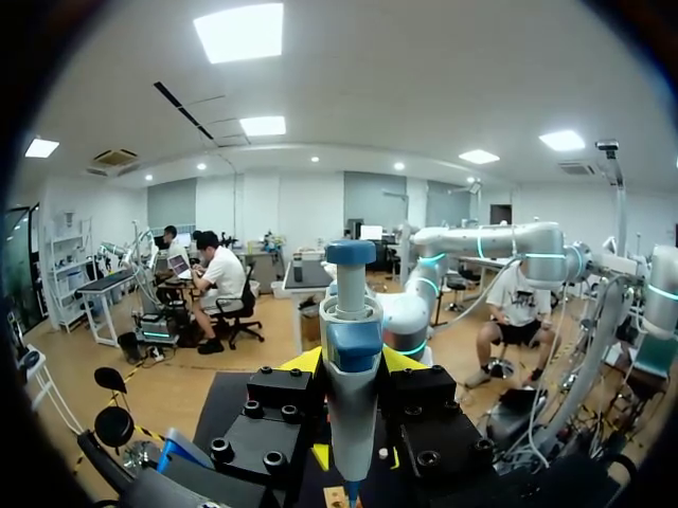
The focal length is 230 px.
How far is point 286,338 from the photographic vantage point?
241.7cm

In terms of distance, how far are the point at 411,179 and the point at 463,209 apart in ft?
6.598

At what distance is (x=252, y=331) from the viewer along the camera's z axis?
229.9 cm

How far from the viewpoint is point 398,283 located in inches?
181.58

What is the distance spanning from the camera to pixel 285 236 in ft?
16.604

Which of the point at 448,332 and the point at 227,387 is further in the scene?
the point at 448,332

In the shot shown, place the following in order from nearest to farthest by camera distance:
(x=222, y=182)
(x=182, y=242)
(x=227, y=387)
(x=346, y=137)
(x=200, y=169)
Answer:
(x=227, y=387), (x=346, y=137), (x=200, y=169), (x=182, y=242), (x=222, y=182)

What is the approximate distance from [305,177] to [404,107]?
333.6cm

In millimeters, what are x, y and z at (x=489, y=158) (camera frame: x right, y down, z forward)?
(2616, -1981, 3255)

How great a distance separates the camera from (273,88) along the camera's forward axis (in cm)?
161.0

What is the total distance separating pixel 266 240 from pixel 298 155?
1.687 meters

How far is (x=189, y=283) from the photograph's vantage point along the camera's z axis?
181.9 centimetres

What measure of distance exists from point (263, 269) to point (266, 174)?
89.22 inches

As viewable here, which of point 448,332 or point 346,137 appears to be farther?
point 346,137

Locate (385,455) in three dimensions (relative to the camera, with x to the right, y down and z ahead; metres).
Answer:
(0.081, 0.437, 0.370)

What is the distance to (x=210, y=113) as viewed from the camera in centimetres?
179.5

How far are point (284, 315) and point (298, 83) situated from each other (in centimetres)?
287.5

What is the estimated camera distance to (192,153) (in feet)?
9.198

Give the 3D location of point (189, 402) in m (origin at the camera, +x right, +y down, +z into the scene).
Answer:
(-1.246, 1.077, 1.160)

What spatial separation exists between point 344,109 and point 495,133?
2119 millimetres

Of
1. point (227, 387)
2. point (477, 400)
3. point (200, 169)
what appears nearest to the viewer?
point (227, 387)

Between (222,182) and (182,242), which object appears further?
(222,182)

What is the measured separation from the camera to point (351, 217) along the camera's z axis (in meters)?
5.508
